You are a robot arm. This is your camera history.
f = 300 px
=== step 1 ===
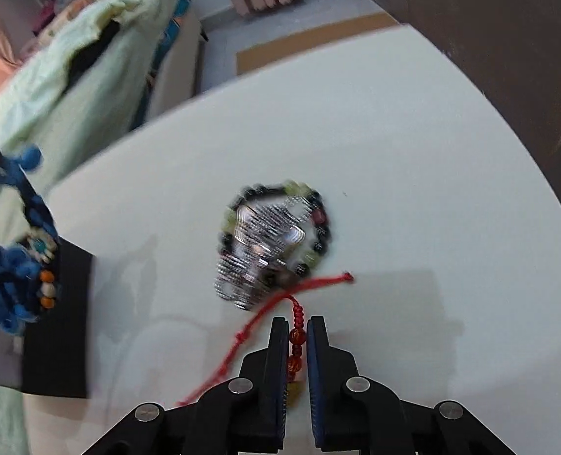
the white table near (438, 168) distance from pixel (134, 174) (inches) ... 9.3
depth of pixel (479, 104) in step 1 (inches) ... 6.1
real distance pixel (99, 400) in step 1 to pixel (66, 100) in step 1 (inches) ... 25.5
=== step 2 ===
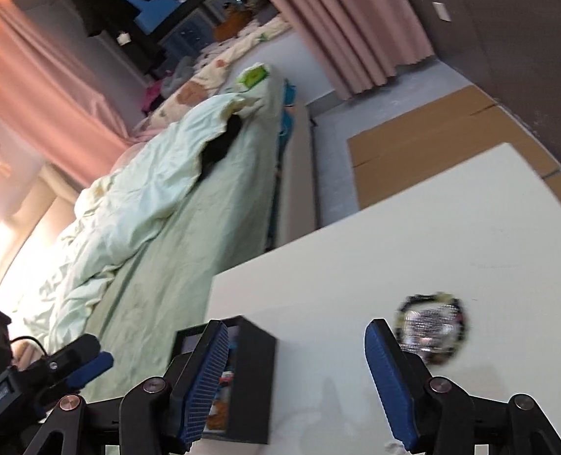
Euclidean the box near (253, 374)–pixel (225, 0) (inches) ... 108.0
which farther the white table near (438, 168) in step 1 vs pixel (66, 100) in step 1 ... pixel (66, 100) in step 1
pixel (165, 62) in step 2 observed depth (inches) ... 93.2
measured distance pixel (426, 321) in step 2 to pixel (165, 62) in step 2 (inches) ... 116.2
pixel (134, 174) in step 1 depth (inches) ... 9.6
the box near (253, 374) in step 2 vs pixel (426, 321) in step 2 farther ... box near (253, 374) in step 2
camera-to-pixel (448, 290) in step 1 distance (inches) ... 4.8
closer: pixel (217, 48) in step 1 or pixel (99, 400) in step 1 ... pixel (99, 400) in step 1
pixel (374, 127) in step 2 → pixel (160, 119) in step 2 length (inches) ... 53.4
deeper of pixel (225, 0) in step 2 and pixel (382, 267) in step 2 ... pixel (225, 0) in step 2
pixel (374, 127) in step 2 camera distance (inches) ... 51.7
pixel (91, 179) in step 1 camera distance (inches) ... 10.8
